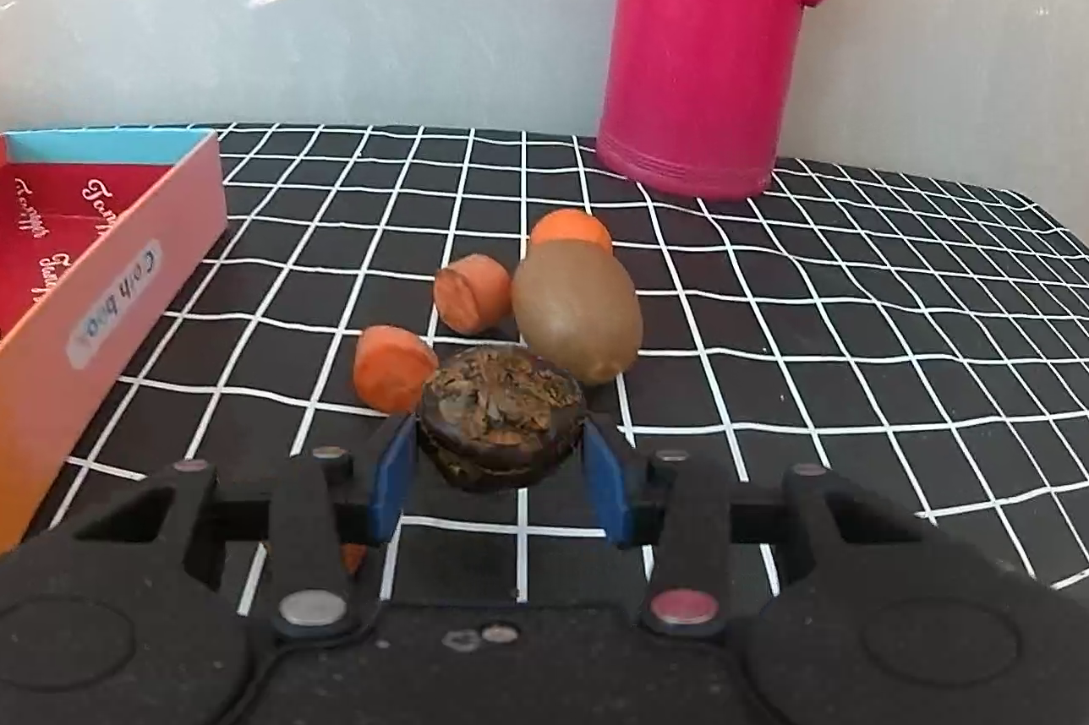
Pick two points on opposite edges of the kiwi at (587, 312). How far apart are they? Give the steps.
Actual size ≈ 5.4 cm
Edge pixels: (518, 269), (641, 346)
Size in pixels = √((641 - 518)² + (346 - 269)²) = 145 px
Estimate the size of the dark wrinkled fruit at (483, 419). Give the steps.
Actual size ≈ 3.4 cm
Edge pixels: (420, 419), (582, 419)
Size in pixels = 582 - 420 = 162 px
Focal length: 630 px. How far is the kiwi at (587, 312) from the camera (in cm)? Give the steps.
Depth = focal length × actual size / size in pixels = 630 × 5.4 / 145 = 23.5 cm
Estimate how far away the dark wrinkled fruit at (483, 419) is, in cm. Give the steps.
Depth = focal length × actual size / size in pixels = 630 × 3.4 / 162 = 13.2 cm
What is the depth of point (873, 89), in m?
0.470
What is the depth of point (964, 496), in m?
0.187
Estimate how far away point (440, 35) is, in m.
0.472
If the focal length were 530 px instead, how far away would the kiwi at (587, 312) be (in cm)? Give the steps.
Depth = focal length × actual size / size in pixels = 530 × 5.4 / 145 = 19.7 cm
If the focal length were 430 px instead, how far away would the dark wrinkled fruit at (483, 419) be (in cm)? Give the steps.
Depth = focal length × actual size / size in pixels = 430 × 3.4 / 162 = 9.0 cm
